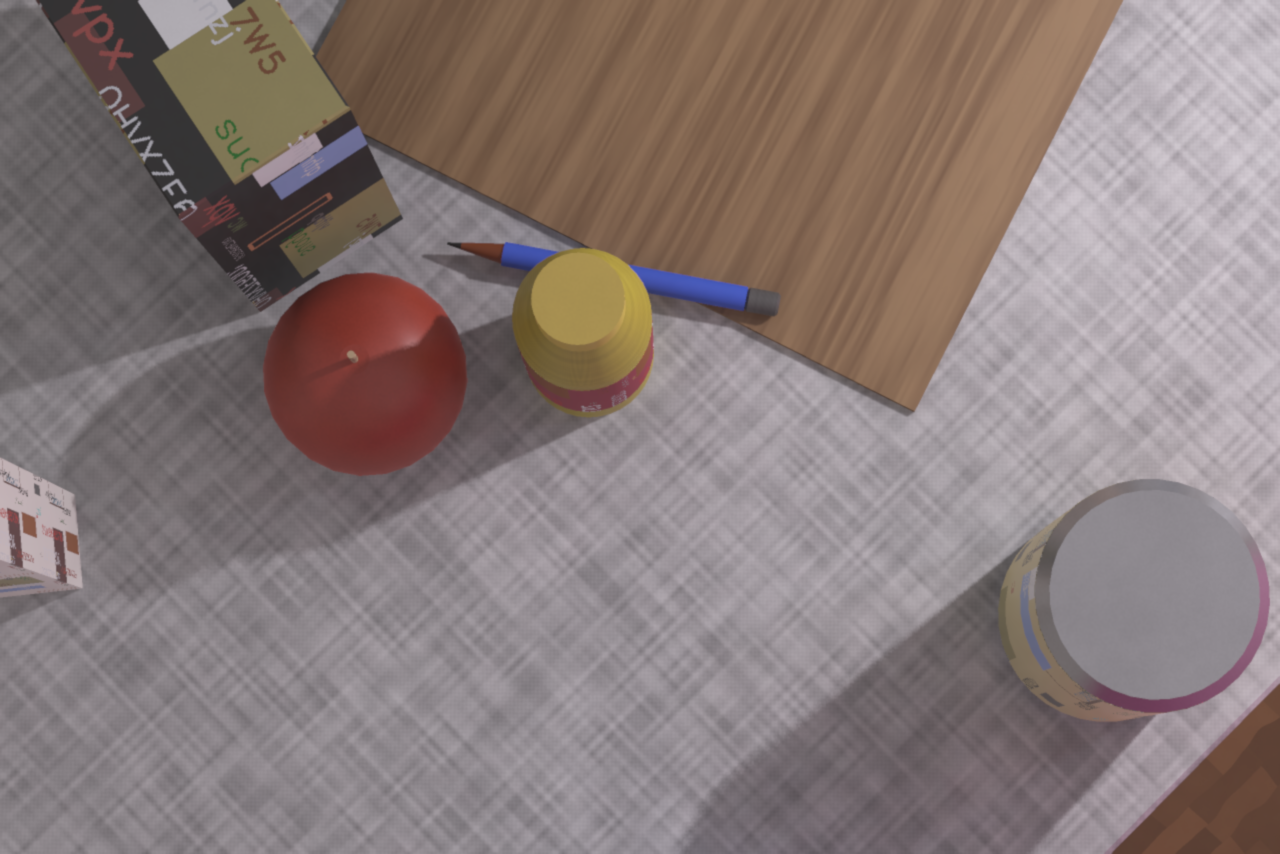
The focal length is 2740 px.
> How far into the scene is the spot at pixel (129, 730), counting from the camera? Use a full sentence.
Judging by eye, the spot at pixel (129, 730) is 0.969 metres from the camera.
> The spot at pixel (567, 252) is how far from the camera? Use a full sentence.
The depth of the spot at pixel (567, 252) is 0.909 metres.
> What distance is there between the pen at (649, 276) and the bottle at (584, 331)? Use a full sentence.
The segment joining the pen at (649, 276) and the bottle at (584, 331) has a length of 0.106 metres.
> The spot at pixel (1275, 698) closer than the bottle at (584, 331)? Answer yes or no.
No
